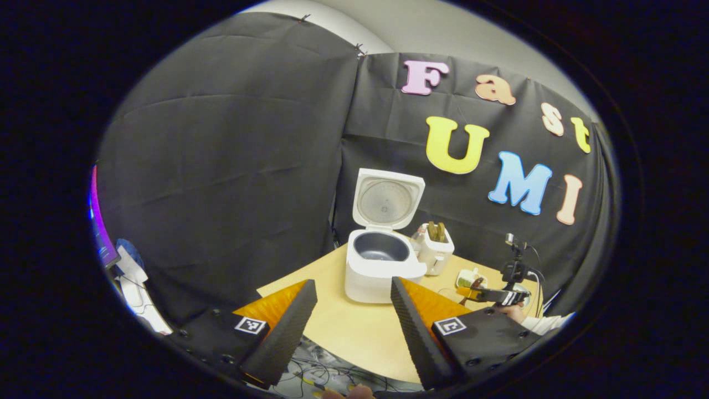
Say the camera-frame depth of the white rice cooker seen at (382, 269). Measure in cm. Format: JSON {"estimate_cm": 48.6}
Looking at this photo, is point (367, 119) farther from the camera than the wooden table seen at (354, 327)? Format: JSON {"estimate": true}
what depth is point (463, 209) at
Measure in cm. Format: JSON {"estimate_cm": 88.7}
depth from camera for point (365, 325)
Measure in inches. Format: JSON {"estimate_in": 17.4}
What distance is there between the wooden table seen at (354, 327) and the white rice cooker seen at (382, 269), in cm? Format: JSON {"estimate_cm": 24.7}
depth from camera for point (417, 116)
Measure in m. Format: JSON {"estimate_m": 0.887}
